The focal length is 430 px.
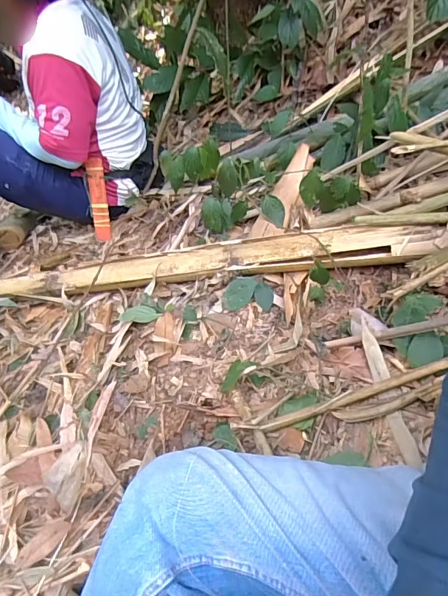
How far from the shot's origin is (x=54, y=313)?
991mm

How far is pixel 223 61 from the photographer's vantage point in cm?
116.7

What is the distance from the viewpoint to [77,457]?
500 millimetres

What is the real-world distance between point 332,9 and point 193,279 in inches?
43.75

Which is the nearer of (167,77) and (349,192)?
(349,192)

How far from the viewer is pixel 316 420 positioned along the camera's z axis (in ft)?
2.035

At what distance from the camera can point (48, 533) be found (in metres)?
0.581

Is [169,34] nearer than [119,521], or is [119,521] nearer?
[119,521]

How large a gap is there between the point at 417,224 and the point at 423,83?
1.510 ft

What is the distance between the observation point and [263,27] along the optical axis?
131.6cm

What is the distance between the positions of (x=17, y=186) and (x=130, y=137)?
0.346 metres

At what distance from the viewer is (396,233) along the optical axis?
0.773 metres

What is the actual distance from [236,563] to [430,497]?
23.0 cm

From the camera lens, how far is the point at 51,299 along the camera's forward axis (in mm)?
1019

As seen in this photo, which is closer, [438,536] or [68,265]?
[438,536]

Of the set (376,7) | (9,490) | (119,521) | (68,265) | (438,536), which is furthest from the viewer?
(376,7)

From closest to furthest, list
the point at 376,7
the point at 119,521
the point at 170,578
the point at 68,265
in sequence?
the point at 170,578 → the point at 119,521 → the point at 68,265 → the point at 376,7

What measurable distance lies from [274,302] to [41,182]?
2.586ft

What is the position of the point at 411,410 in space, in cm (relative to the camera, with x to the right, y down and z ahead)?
(26.1, 15.7, 59.2)

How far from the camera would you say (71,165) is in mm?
1119

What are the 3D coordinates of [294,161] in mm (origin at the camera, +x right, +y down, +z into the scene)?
(158, -307, 957)

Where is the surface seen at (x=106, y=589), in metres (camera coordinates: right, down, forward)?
(-0.128, 0.317, 0.463)

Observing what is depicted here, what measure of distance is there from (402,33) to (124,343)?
1155mm
